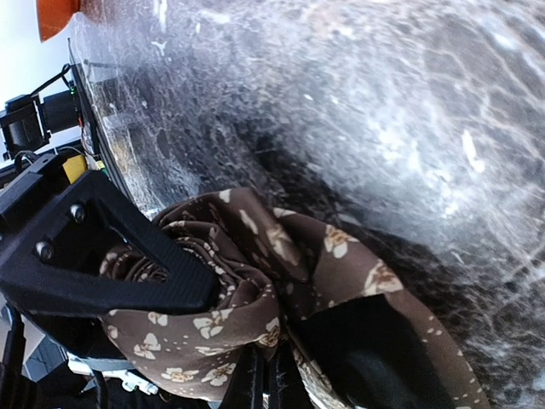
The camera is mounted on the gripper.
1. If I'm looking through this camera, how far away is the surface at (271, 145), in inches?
Depth: 3.0 inches.
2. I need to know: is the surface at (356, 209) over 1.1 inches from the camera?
yes
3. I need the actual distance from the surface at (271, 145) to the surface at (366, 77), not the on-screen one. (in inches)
I get 1.3 inches.
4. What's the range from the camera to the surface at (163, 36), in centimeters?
That's 10.2 centimeters.
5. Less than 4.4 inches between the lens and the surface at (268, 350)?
yes
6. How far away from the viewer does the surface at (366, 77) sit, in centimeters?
It's about 4.7 centimeters away.
